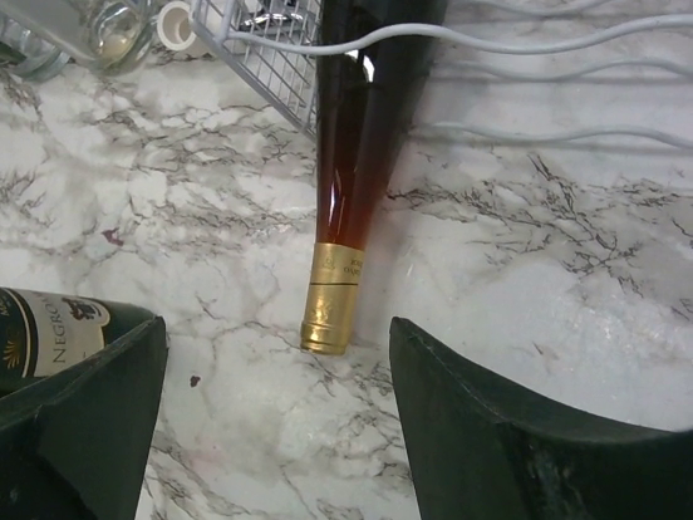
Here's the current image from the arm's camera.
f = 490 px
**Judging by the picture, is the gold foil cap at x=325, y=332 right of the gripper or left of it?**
Right

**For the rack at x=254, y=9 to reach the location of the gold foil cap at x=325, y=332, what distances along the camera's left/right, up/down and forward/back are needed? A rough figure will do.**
Right by 5 cm, down by 24 cm and back by 11 cm

